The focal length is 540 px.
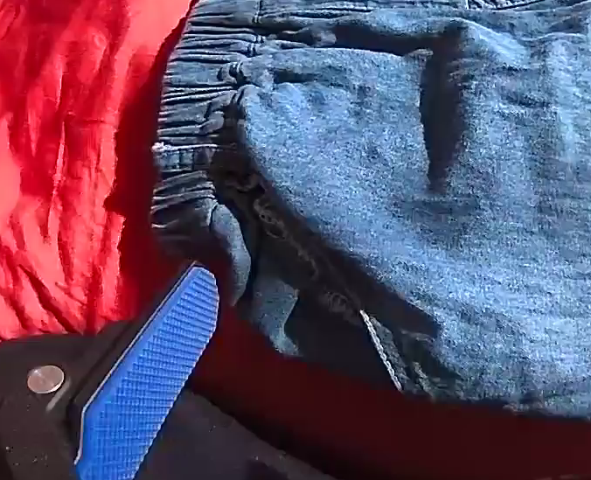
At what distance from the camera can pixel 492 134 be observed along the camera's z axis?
16.9cm

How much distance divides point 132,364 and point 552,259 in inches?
5.19

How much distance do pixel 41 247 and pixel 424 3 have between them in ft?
0.642

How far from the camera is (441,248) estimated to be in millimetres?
164

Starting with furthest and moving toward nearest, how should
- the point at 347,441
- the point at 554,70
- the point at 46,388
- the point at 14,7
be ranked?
the point at 14,7, the point at 347,441, the point at 554,70, the point at 46,388

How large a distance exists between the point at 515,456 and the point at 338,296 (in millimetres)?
91

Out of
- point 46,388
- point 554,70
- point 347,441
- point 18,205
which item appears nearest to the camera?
point 46,388

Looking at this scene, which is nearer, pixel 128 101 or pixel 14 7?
pixel 128 101

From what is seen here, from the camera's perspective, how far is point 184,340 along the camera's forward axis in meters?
0.109

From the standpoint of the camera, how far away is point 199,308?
4.58 inches

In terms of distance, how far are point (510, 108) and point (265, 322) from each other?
0.111 meters

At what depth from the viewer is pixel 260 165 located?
0.564 feet

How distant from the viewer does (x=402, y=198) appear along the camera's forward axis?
0.171 m

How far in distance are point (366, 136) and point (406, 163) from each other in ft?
0.054

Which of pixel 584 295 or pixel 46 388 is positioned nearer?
pixel 46 388

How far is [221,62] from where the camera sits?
20.0 cm

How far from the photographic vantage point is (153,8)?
240 millimetres

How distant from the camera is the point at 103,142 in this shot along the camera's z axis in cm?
22.4

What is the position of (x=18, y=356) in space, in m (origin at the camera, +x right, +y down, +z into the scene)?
(-0.110, 0.050, 0.189)

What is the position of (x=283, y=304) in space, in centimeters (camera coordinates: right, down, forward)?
(-0.4, 2.1, 17.4)

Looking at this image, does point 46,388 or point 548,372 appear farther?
point 548,372

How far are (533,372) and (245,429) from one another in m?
0.109

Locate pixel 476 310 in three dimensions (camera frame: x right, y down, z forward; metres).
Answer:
(0.052, 0.022, 0.154)
